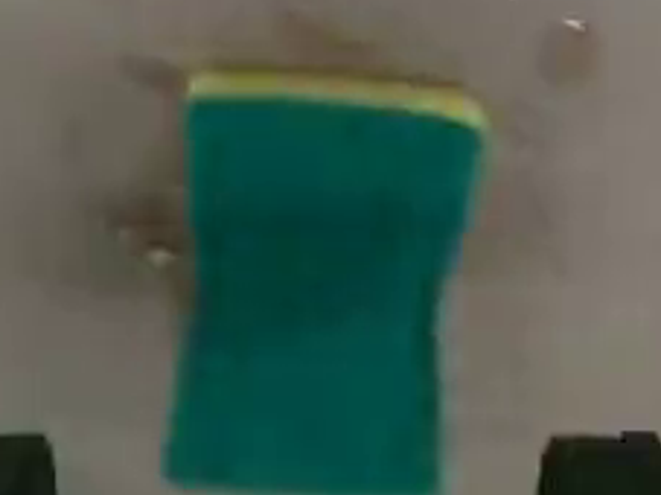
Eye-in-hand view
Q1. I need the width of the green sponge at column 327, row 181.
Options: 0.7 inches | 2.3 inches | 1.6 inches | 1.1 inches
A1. 2.3 inches

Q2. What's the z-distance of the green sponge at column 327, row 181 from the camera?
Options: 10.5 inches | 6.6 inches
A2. 10.5 inches

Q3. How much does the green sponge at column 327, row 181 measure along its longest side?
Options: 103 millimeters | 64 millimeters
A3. 103 millimeters

